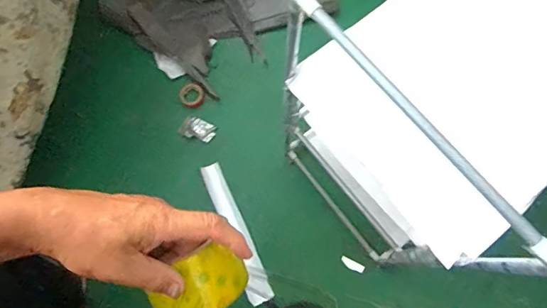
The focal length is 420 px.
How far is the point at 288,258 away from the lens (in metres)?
0.829

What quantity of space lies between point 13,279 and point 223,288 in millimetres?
532

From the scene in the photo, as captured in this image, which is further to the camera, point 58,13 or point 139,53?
point 139,53

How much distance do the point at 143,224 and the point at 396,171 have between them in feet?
1.908

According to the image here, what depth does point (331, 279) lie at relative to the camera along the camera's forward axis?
2.655ft

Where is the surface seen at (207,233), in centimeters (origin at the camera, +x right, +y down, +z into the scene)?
(-5.3, 6.5, 34.3)

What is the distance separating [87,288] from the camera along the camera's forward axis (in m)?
0.792

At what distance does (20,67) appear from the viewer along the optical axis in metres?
0.653

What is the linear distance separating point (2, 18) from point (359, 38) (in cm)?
49.9

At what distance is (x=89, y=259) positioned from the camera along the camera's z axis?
0.314 m

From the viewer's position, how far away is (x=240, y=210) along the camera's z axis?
2.798 feet

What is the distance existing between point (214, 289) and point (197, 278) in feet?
0.068

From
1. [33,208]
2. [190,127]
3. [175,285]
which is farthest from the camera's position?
[190,127]

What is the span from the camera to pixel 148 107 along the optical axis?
859 millimetres

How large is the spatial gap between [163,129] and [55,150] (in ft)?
0.665

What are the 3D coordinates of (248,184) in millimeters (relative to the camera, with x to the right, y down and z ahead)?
(-51, 62, 871)

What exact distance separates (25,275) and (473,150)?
74.1 cm

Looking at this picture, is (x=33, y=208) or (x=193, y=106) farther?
(x=193, y=106)

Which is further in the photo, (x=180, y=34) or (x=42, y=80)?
(x=180, y=34)

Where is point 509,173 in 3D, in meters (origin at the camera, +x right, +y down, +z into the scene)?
(0.264, 0.022, 0.472)

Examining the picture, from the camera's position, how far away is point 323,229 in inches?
32.82

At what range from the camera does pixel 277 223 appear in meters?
0.847

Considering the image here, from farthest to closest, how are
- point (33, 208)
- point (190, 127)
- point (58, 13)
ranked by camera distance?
point (190, 127), point (58, 13), point (33, 208)
